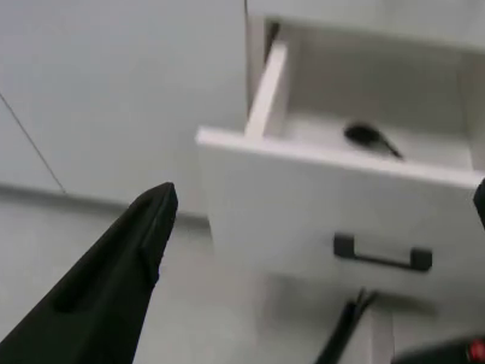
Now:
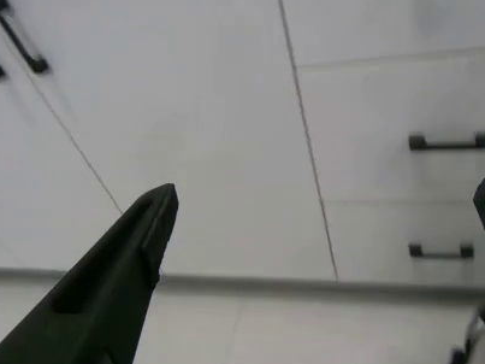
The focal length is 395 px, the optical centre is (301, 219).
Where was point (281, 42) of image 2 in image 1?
out of view
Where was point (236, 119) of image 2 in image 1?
[172, 48]
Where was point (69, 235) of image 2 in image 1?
out of view
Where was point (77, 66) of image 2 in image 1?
out of view
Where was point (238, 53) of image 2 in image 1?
out of view
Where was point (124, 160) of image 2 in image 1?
[28, 64]
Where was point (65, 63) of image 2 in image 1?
out of view
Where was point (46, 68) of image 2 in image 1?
out of view
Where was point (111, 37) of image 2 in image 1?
out of view
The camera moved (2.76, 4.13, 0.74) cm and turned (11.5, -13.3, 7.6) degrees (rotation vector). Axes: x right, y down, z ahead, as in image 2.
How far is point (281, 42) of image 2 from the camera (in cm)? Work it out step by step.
In image 1: out of view, so can't triangulate
Depth ≈ 44.6 cm
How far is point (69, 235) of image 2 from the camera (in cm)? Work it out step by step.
In image 1: out of view, so can't triangulate
Depth ≈ 76.7 cm
